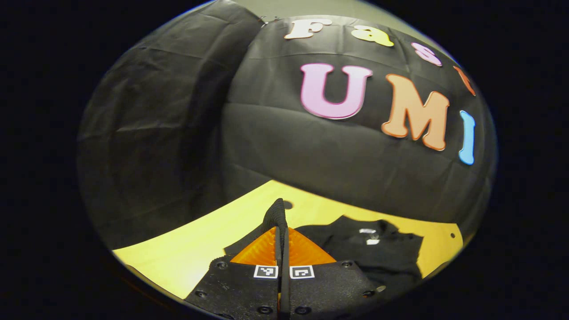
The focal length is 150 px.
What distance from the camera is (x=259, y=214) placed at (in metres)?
0.362

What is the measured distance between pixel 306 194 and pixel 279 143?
0.865 ft

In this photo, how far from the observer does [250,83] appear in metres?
0.633

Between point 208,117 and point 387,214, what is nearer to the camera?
point 387,214

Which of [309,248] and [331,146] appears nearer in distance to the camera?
[309,248]

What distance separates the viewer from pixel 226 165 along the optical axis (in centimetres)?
75.2

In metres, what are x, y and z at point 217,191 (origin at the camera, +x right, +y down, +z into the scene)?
(-0.420, 0.217, 0.796)

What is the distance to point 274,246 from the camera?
96 mm

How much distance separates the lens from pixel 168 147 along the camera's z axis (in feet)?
1.390

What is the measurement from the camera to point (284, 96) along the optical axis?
572mm

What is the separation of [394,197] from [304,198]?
389mm

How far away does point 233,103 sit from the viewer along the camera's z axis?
2.199 ft

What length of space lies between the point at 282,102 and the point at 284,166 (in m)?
0.322

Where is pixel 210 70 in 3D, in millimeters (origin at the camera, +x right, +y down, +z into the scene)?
(-362, -511, 481)

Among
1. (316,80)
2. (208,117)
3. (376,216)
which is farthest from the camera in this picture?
(208,117)

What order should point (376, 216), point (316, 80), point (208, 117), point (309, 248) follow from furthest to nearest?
point (208, 117)
point (316, 80)
point (376, 216)
point (309, 248)

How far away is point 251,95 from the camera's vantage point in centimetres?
63.7

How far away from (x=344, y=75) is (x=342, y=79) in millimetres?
24

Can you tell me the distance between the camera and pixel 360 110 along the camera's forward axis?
0.451 m

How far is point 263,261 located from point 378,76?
682 millimetres

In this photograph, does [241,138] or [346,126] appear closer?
[346,126]

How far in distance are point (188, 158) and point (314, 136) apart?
0.579 m

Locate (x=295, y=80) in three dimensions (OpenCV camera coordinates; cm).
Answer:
(5.0, -41.6, 54.2)
